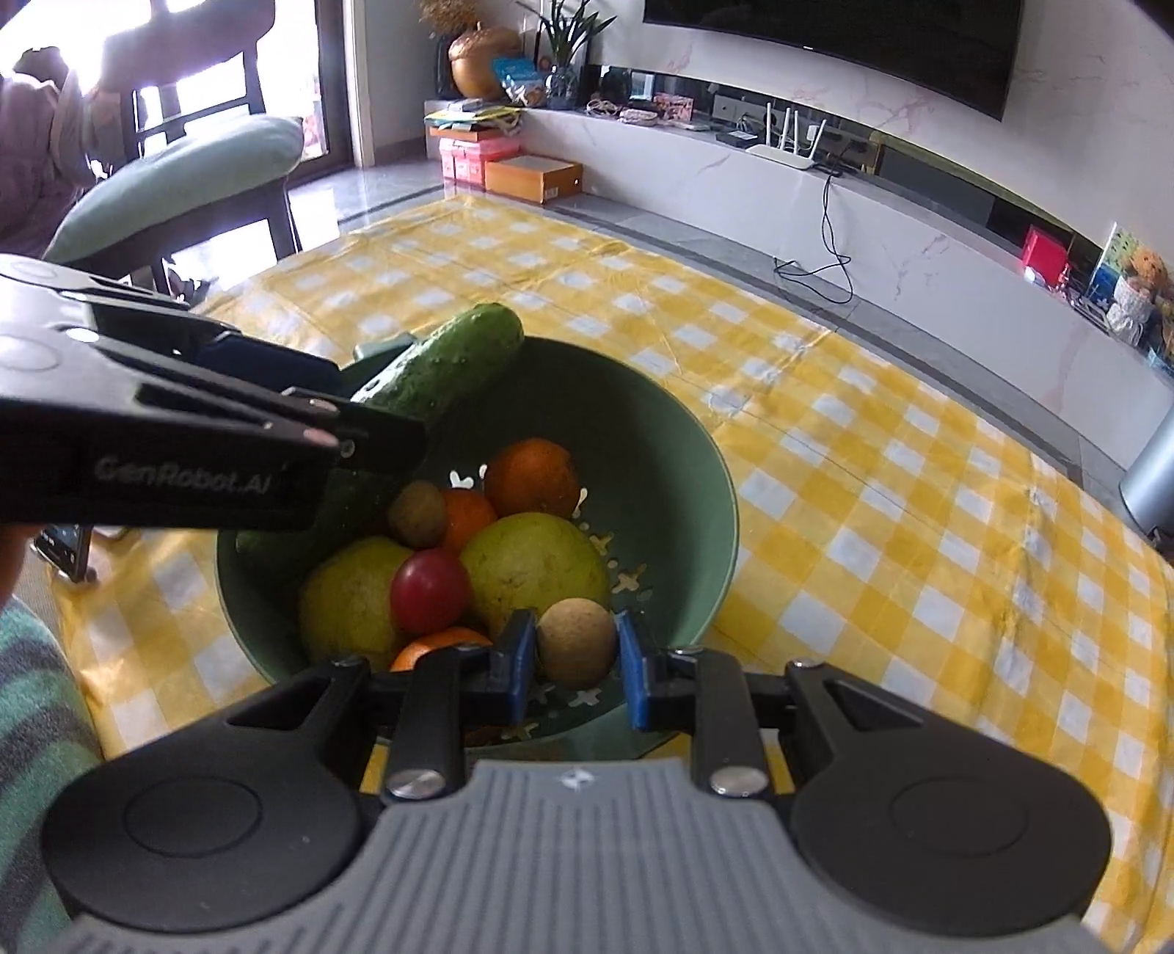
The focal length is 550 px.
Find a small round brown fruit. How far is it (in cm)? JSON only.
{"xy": [577, 643], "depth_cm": 13.6}
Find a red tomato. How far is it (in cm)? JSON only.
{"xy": [430, 591], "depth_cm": 17.3}
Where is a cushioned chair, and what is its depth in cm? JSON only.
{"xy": [183, 169], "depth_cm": 55.8}
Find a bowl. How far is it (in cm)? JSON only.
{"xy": [704, 500], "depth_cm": 21.4}
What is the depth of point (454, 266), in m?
0.481
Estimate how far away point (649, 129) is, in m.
1.491
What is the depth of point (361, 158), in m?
2.118
